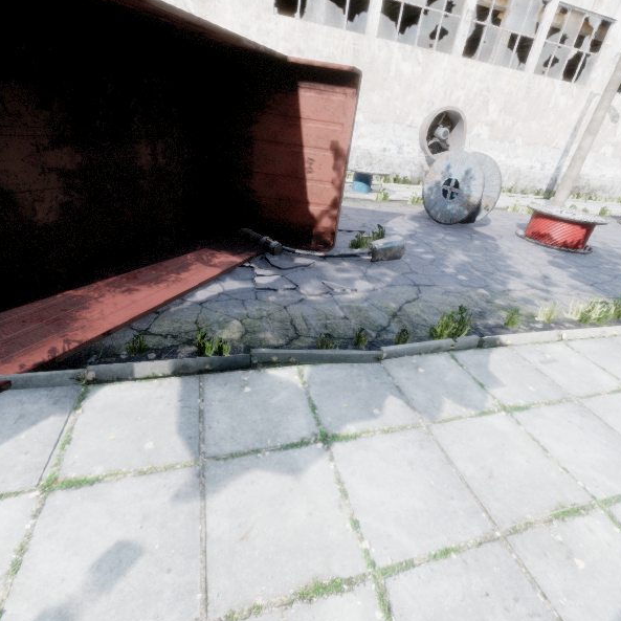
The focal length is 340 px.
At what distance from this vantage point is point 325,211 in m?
6.58

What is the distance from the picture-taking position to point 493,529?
2.40m

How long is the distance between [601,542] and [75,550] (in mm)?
3525

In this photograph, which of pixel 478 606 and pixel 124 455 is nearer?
pixel 478 606

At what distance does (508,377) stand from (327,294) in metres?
2.69

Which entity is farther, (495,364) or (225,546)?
(495,364)

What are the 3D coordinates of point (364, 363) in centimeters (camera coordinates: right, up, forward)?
(64, -62, 388)

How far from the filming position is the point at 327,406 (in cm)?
324

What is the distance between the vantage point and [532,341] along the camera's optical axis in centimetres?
466

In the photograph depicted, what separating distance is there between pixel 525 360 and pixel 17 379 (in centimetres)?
549

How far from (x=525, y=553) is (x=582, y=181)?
24.4 metres

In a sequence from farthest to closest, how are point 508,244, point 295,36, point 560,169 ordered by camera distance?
point 560,169 → point 295,36 → point 508,244

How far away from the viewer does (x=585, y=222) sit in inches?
346

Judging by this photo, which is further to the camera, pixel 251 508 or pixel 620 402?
pixel 620 402

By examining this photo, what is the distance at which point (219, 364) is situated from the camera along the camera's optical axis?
11.3 feet

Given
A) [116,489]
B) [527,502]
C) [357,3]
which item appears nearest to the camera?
[116,489]

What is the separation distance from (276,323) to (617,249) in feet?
38.4

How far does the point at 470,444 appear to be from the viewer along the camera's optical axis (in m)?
3.02

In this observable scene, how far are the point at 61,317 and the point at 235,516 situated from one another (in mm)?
2996

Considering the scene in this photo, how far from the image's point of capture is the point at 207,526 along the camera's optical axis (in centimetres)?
222

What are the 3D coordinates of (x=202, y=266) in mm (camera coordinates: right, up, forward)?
(-1706, 699, 5341)

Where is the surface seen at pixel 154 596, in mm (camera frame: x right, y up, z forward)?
(-861, -1581, 1888)

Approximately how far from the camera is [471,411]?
3.41 meters
